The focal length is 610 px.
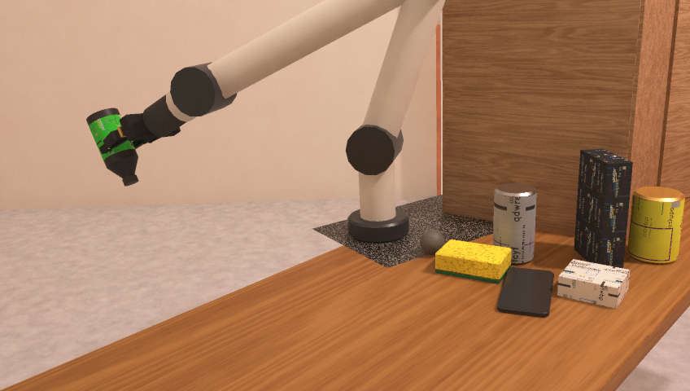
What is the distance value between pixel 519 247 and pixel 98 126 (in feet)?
2.774

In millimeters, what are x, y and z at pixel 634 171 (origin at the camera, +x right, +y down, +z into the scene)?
(497, -41, 1047)

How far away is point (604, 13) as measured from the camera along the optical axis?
0.977 m

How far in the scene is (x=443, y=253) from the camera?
3.162 feet

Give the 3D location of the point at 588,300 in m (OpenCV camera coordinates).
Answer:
(0.343, 0.148, 0.856)

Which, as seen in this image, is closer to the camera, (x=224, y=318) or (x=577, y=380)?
(x=577, y=380)

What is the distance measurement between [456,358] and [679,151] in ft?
2.547

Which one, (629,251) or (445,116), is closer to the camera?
(629,251)

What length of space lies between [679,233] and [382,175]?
19.26 inches

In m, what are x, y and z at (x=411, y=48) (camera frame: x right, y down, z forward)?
(0.111, -0.246, 1.018)

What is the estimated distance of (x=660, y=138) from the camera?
1.193 m

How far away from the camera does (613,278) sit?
33.70 inches

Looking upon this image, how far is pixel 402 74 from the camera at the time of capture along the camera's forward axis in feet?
3.394

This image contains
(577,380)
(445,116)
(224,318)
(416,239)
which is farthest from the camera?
(445,116)

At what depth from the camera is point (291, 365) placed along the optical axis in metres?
0.742

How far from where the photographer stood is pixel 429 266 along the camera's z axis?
3.290ft

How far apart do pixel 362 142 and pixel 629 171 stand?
430 mm

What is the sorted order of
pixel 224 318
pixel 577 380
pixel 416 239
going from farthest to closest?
pixel 416 239
pixel 224 318
pixel 577 380

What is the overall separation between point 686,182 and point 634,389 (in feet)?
2.965

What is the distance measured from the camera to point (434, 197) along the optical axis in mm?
1363

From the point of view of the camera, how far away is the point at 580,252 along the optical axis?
101.5 cm

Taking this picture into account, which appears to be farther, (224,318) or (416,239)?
(416,239)

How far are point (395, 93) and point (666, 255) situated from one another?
50.7 centimetres
